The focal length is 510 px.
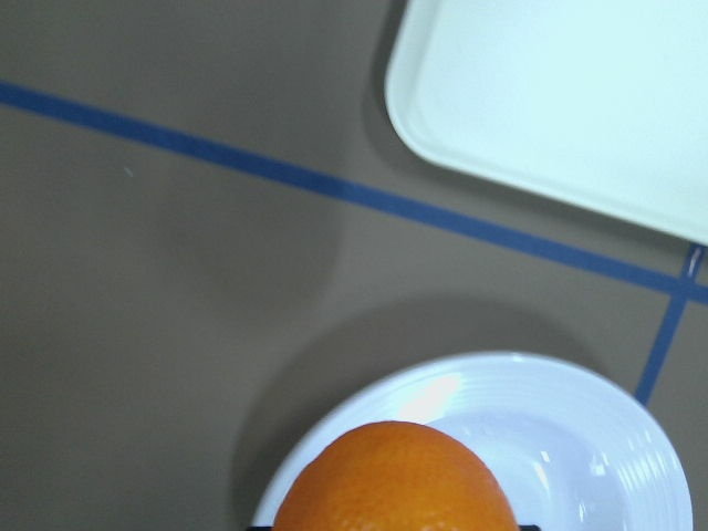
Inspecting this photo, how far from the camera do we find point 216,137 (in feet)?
0.797

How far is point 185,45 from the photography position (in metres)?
0.236

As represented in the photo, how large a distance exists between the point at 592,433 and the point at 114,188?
0.260 m

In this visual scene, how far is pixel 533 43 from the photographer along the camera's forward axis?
0.251m

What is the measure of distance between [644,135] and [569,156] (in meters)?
0.042

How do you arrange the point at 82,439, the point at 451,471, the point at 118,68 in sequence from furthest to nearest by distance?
the point at 82,439 → the point at 118,68 → the point at 451,471

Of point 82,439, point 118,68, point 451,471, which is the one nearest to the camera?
point 451,471

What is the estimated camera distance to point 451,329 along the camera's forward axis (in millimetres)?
269

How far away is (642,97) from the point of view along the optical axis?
0.857 ft

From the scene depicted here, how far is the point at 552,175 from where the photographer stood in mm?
261

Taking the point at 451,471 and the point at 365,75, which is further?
the point at 365,75

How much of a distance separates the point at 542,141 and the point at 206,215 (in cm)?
17.0

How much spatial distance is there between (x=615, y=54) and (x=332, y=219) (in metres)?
0.164

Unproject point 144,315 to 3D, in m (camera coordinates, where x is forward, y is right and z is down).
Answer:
(0.252, -0.103, 0.023)

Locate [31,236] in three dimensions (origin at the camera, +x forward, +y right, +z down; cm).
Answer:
(24.0, -15.1, -1.5)

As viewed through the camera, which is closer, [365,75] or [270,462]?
[365,75]

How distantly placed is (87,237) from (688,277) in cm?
31.1

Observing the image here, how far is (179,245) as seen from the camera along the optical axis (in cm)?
24.8

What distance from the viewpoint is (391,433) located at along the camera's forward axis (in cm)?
14.4

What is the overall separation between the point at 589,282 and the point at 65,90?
10.78 inches

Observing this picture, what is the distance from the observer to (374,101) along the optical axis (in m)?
0.247

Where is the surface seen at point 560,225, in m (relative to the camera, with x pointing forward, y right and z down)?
(0.267, 0.107, -0.023)

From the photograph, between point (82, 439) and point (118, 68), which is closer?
point (118, 68)
